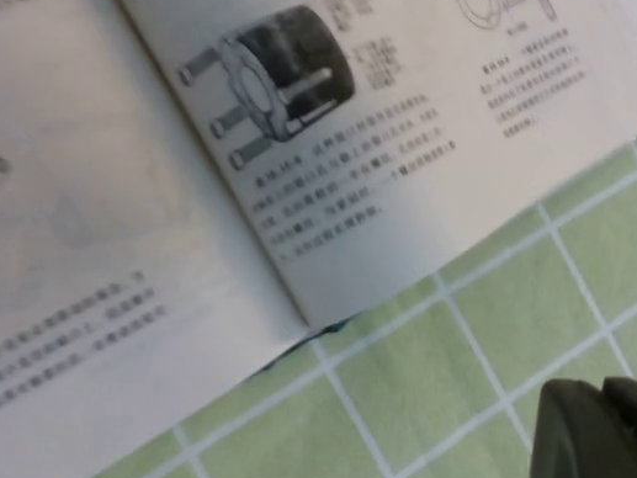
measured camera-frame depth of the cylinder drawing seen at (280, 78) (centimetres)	19.3
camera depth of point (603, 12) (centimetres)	27.7
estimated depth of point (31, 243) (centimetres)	18.3
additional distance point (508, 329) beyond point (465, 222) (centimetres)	4.2
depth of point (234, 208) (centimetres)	20.2
